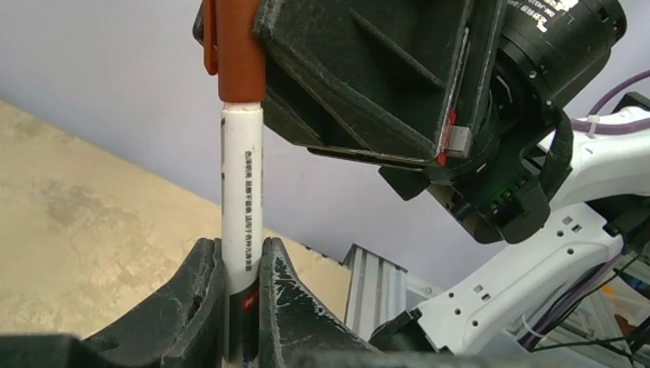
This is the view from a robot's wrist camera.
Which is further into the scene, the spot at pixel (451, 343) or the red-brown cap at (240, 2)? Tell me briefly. The spot at pixel (451, 343) is more distant.
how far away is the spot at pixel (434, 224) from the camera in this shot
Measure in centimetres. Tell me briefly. Estimated at 80.1 centimeters.
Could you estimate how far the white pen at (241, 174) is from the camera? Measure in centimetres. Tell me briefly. Roughly 11.3 centimeters from the viewpoint.
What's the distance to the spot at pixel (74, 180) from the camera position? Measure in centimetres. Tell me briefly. Close to 67.3 centimeters.
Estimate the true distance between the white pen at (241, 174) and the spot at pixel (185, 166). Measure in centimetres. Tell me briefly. Roughly 71.8 centimeters.
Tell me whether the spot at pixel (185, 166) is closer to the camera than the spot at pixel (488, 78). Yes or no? no
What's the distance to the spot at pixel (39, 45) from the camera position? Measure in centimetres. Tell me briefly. Somewhere near 73.4 centimeters.
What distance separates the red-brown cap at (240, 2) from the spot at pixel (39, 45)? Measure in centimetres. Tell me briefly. About 79.0 centimeters apart.
